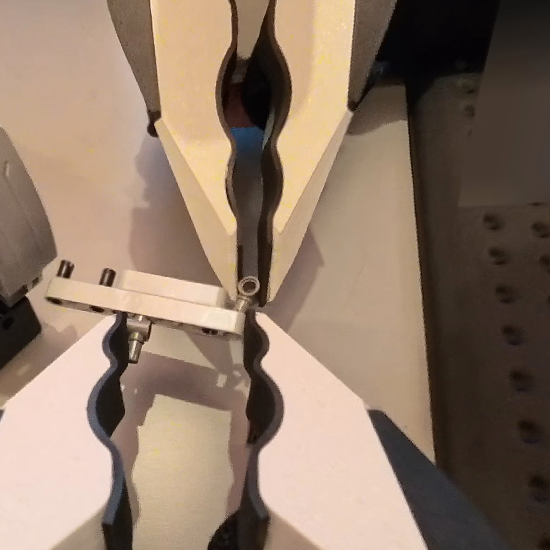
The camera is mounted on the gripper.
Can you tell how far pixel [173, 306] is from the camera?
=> 146 millimetres
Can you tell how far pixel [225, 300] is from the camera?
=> 156 millimetres
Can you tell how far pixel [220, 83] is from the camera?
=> 151 millimetres
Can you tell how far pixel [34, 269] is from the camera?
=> 147 millimetres
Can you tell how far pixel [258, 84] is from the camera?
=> 177 millimetres
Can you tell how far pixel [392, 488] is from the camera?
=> 74 millimetres
